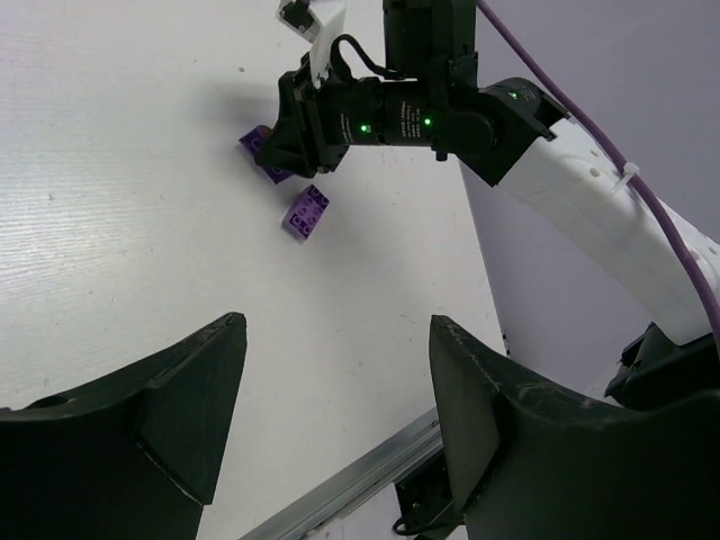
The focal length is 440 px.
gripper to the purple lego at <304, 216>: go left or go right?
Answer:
left
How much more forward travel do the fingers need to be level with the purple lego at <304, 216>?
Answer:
~0.294 metres
